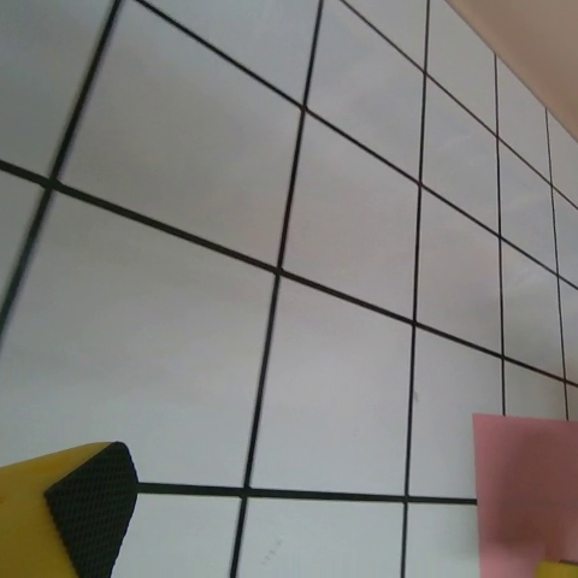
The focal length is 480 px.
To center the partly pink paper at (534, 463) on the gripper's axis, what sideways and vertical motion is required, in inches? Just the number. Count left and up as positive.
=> [-5.1, -7.8]
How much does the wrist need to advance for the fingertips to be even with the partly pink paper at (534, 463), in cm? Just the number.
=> 19.1
